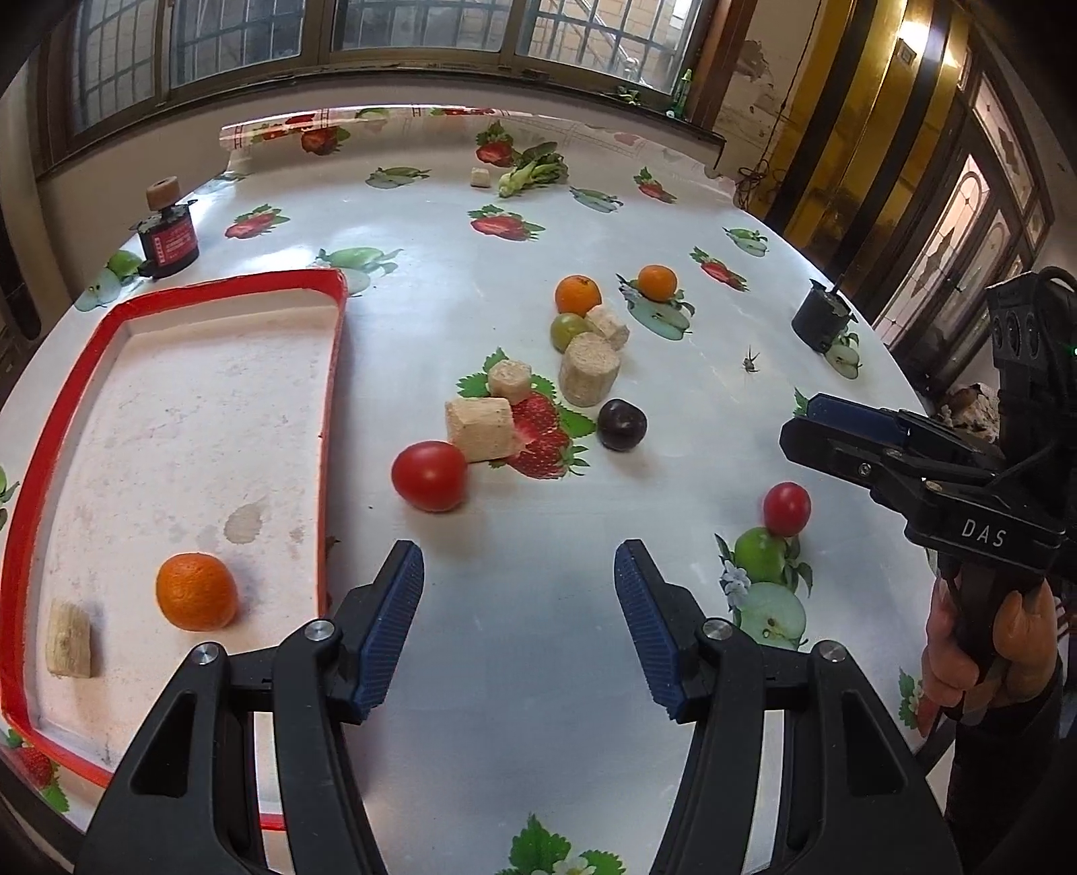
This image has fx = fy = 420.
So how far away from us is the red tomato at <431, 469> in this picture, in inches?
6.8 inches
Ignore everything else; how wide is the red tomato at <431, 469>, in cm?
3.3 centimetres
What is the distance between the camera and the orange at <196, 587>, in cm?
11.3 centimetres
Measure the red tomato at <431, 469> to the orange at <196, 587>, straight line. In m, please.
0.111 metres
